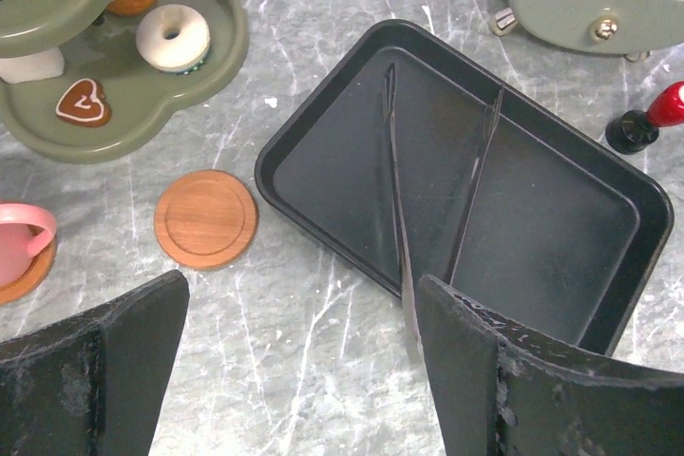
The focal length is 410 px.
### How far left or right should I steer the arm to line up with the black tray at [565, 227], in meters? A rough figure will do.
Right 0.24 m

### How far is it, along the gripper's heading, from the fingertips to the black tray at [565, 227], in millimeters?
Approx. 171 mm

